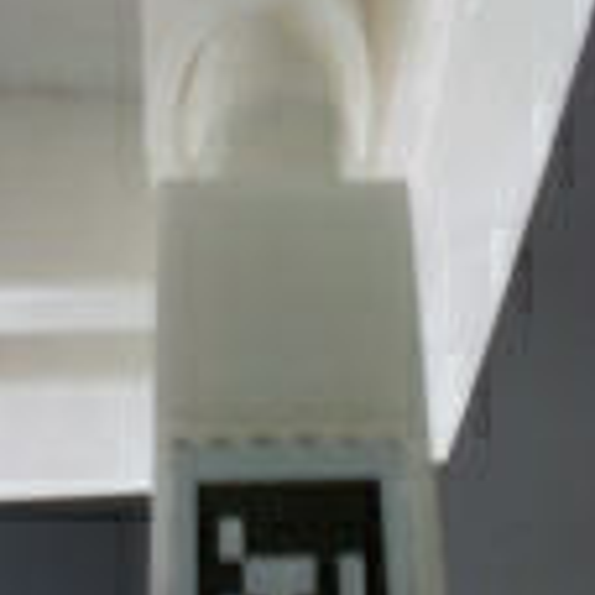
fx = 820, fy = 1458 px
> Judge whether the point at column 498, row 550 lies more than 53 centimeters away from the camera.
Nope.
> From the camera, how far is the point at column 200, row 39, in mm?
102 millimeters, roughly.
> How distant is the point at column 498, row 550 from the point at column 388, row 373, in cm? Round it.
Roughly 17 centimeters in a straight line.
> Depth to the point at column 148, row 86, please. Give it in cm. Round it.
Estimated at 11 centimeters.
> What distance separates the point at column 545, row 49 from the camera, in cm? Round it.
The depth is 12 centimeters.
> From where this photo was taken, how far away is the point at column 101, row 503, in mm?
Depth: 205 millimeters.
